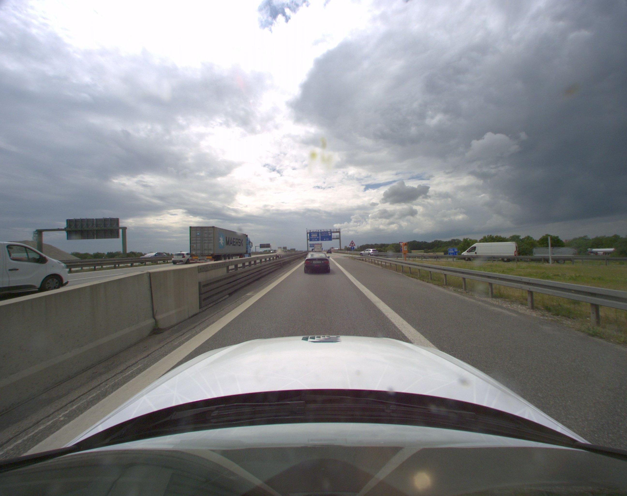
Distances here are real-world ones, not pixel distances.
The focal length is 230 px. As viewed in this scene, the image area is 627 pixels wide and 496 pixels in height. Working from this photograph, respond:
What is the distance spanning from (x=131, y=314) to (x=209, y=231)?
66.3 ft

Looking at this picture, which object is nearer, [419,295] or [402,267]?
[419,295]

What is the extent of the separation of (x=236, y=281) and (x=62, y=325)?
559cm

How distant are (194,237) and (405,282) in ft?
65.0

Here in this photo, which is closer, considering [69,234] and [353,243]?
[353,243]

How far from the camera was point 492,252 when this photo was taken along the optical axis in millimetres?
28953

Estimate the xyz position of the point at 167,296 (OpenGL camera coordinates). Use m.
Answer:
(-3.07, -1.01, -4.80)

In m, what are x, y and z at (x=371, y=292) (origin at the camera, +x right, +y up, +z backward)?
(1.83, -1.56, -8.03)

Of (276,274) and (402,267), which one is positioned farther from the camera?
(402,267)

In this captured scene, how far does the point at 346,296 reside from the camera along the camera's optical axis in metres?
7.57

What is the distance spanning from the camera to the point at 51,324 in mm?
2756

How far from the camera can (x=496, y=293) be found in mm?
7223

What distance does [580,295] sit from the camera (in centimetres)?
454

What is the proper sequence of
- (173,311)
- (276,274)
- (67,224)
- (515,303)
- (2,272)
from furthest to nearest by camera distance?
1. (67,224)
2. (276,274)
3. (2,272)
4. (515,303)
5. (173,311)

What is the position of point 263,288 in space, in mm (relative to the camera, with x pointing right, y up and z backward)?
(-2156, -1629, -9230)

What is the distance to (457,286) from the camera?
9202mm

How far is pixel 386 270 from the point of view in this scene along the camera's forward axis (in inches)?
631

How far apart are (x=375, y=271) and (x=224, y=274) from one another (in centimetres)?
1035

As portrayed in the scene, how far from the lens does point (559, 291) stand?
497cm

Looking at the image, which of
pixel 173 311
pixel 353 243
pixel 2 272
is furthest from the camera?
pixel 353 243

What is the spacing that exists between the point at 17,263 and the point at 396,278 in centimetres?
1478

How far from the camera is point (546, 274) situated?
39.6 ft

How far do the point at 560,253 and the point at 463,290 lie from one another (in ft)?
87.9
